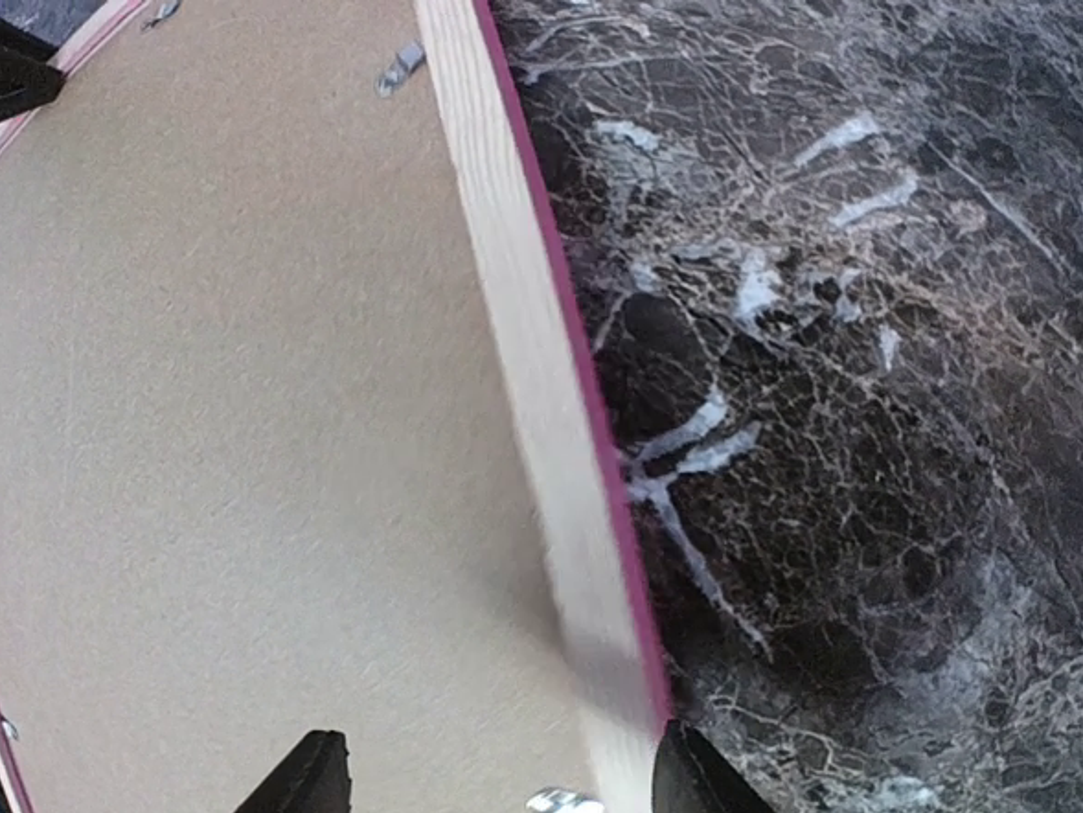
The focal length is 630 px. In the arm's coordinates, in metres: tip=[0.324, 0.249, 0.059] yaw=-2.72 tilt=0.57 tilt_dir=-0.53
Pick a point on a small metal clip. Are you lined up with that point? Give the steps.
Small metal clip: at (409, 59)
Spot straight below the gripper: (567, 681)
Error right in the picture ~ -0.039 m
Error up in the picture ~ 0.153 m
Picture right, in the arm's axes = (cos(yaw), sin(yaw)) = (cos(-2.72), sin(-2.72)) = (-0.912, -0.409)
Picture up, in the arm's axes = (-sin(yaw), cos(yaw)) = (0.409, -0.912)
Move = error right * picture right + error up * picture up = -0.039 * (-0.912, -0.409) + 0.153 * (0.409, -0.912) = (0.098, -0.124) m
New position = tip + move = (0.324, 0.249) + (0.098, -0.124) = (0.422, 0.125) m
Distance to move = sqrt(0.098**2 + (-0.124)**2) = 0.158 m
Lined up (within 0.02 m)? 0.158 >= 0.02, so no
